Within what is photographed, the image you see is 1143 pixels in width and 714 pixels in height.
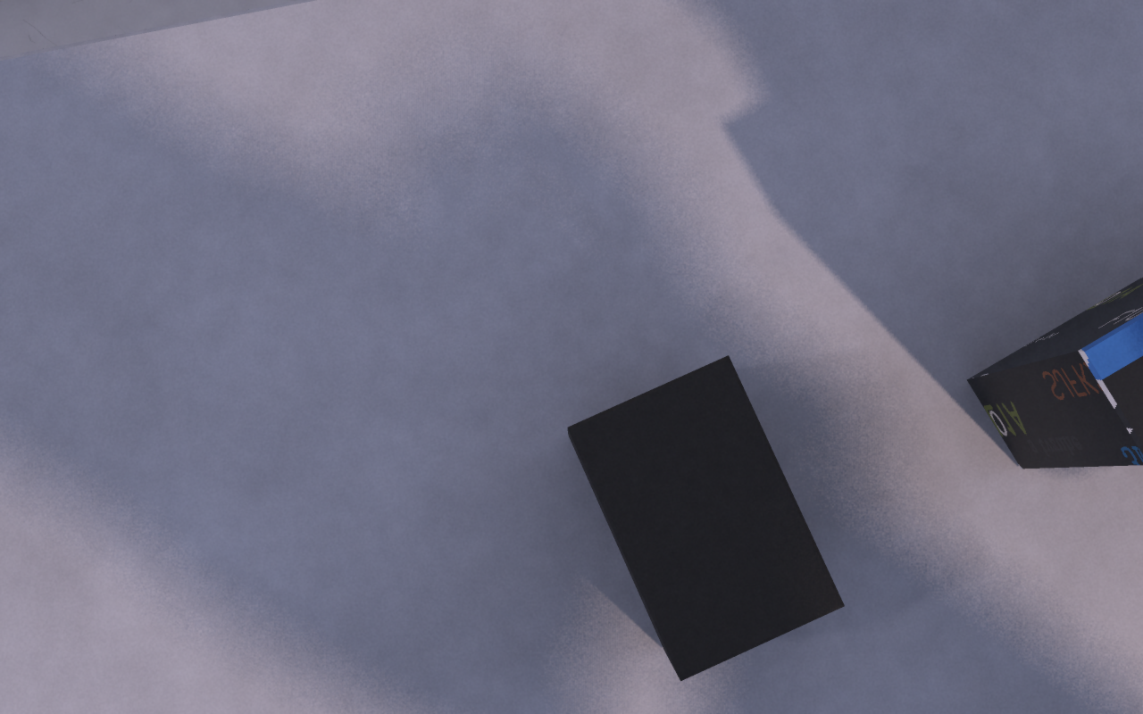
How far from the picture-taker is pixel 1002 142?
0.338 metres

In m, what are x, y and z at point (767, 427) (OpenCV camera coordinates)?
(0.053, 0.019, 0.330)

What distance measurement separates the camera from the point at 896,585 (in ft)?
1.068

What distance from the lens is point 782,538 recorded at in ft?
0.904

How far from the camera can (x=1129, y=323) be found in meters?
0.257

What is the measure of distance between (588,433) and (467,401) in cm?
6.2

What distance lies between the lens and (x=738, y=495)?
0.908ft

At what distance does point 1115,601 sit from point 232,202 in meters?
0.263

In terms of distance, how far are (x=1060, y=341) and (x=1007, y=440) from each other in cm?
4.2

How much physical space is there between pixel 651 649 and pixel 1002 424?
4.36 inches

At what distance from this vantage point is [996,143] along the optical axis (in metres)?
0.338

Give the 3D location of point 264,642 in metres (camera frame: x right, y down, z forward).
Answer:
(-0.082, 0.076, 0.324)

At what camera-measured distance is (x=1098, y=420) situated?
0.266 meters

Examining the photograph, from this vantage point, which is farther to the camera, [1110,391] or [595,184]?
[595,184]

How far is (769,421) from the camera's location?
1.083ft

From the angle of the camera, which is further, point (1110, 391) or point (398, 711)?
point (398, 711)

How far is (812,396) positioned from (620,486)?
3.10 inches

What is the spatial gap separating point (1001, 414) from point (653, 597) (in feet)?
0.367

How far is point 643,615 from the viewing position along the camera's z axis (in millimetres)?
325

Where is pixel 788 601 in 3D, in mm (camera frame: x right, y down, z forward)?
(49, 55, 274)

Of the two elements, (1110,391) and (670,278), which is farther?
(670,278)
